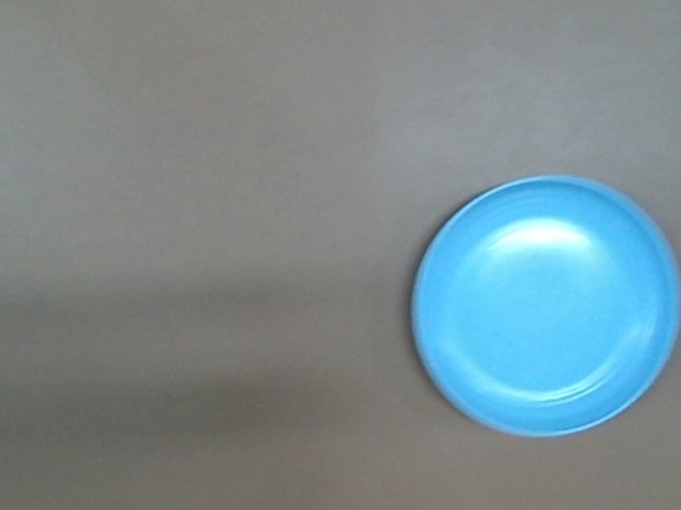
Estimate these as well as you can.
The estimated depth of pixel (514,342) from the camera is 20.5 inches.
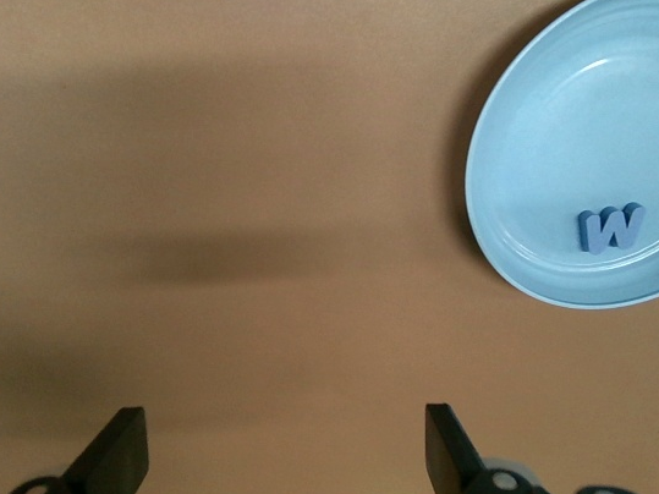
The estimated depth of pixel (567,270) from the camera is 12.7 inches.
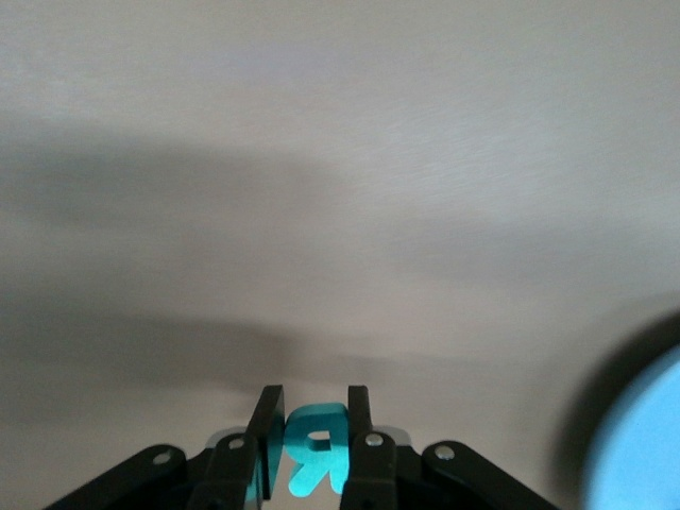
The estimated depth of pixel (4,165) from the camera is 6.8 inches.
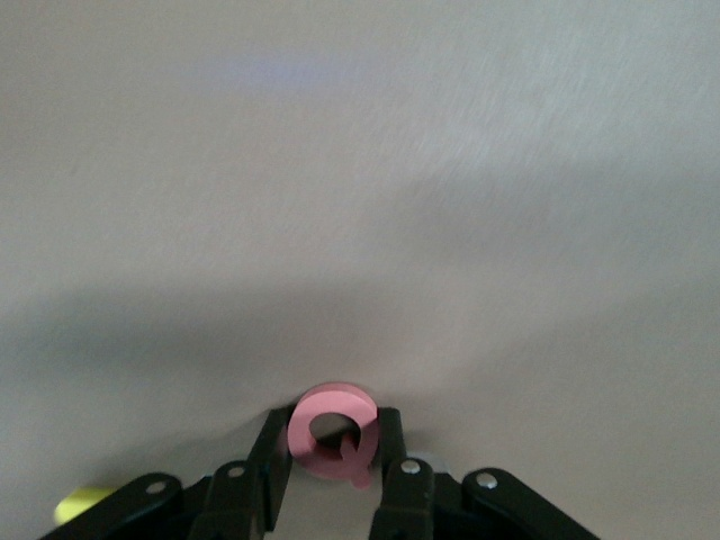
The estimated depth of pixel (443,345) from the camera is 6.0 inches.
